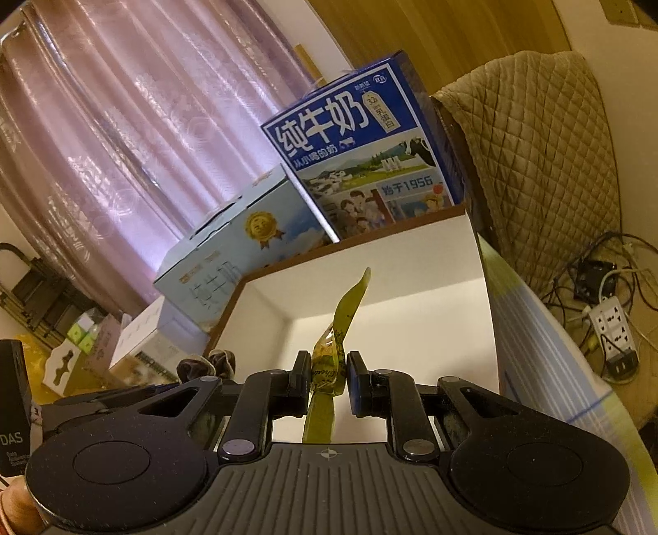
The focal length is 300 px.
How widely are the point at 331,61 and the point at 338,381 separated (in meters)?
0.617

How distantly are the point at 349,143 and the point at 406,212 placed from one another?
13.3 centimetres

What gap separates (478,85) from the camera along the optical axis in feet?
1.255

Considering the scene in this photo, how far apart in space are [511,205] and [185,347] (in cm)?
67.2

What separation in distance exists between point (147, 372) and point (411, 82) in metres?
0.672

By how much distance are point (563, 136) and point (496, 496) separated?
0.662 metres

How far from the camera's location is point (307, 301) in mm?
474

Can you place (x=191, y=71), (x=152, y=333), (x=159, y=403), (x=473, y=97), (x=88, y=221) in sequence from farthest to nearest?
(x=88, y=221) > (x=191, y=71) > (x=152, y=333) > (x=473, y=97) > (x=159, y=403)

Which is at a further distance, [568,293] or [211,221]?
[568,293]

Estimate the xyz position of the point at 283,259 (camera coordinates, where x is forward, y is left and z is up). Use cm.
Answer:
(46.8, 6.8, 4.0)

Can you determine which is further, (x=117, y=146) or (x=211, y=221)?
(x=117, y=146)

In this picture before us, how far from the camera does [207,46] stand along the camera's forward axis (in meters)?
0.919

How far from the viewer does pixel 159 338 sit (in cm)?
50.2

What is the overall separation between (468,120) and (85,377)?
1466 millimetres

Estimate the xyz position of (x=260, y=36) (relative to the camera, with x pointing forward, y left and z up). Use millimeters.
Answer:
(913, 271, 1001)

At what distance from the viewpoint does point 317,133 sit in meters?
0.389

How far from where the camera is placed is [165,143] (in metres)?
1.137

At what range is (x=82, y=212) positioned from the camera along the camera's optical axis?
123.1cm

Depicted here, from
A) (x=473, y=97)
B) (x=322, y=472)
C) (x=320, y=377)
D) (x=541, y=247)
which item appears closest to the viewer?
(x=322, y=472)

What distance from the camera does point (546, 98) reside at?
15.15 inches

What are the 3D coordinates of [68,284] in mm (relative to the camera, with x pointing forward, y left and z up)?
(1502, 1717, 8)

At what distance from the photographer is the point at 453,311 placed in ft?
1.176

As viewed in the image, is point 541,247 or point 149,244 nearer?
point 541,247
